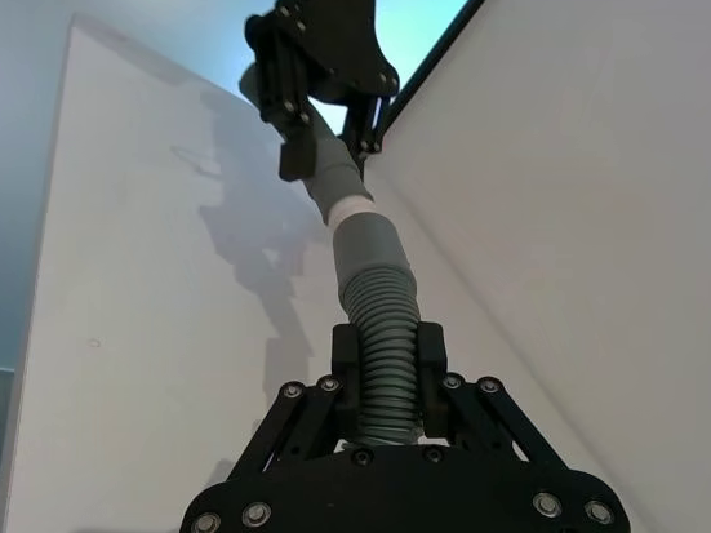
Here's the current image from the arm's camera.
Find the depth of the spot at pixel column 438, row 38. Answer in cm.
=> approximately 105 centimeters
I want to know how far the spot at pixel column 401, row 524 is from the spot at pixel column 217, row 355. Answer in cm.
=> approximately 22 centimeters
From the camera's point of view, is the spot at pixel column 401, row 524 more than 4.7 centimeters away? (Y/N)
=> Y
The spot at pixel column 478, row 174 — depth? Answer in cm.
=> approximately 87 centimeters
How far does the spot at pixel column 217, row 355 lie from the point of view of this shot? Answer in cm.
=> approximately 30 centimeters
